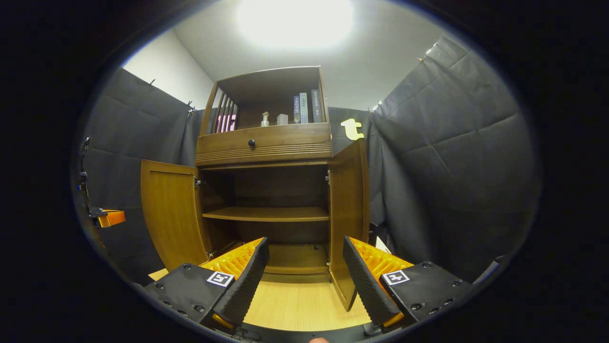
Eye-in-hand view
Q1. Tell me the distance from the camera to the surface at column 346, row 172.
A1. Looking through the camera, the surface at column 346, row 172 is about 33 centimeters away.

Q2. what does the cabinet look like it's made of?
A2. wood, or something wood-like

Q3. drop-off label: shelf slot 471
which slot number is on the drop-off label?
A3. the label says shelf slot 471.

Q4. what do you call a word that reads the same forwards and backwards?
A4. it's called a palindrome, like 'level'.

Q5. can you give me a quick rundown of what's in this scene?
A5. a brown cabinet stands with its two lower doors open, and there are books and a few small items on its open upper shelf. dark sheets hang on both sides, and a bright light shines from the ceiling. two black and orange gripper fingers reach in from the bottom of the view.

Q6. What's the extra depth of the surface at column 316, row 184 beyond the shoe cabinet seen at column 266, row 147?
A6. Relative to the camera, the surface at column 316, row 184 is deeper than the shoe cabinet seen at column 266, row 147 by 29 centimeters.

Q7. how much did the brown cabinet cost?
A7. can't tell from the photo

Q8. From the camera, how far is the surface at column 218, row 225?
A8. The distance from the camera to the surface at column 218, row 225 is 63 centimeters.

